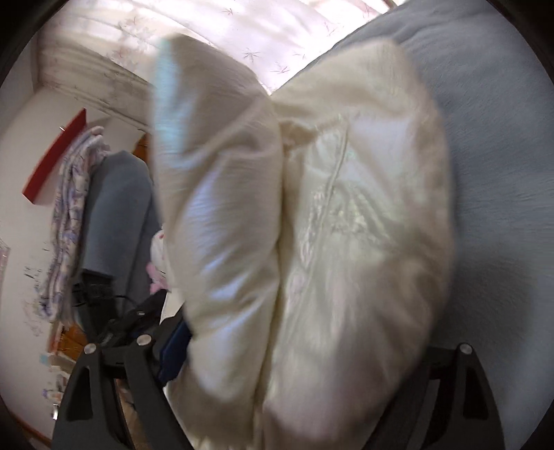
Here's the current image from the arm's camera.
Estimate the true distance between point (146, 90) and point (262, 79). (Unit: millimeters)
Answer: 706 millimeters
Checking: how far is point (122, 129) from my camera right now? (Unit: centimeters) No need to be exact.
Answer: 109 centimeters
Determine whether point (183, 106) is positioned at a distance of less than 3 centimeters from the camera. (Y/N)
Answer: N
